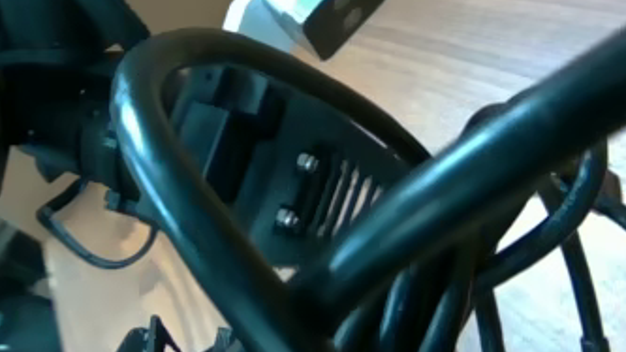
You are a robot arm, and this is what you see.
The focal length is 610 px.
Looking at this photo, what's the depth of the point at (x=423, y=125)?
21.8 in or so.
Roughly how far is the point at (x=356, y=0) from the point at (x=574, y=345) in the actual scene?
They're about 10.3 in apart.
Tell me how far into the scene the point at (x=324, y=130) sits, measured from the camera.
The point at (x=324, y=130) sits about 8.4 in away.
how far away is the point at (x=333, y=112) from the camera in this shot
Looks like 8.4 in.
Give the range difference of the point at (x=108, y=305) relative to the point at (x=356, y=0).
It's 19.7 in farther away.
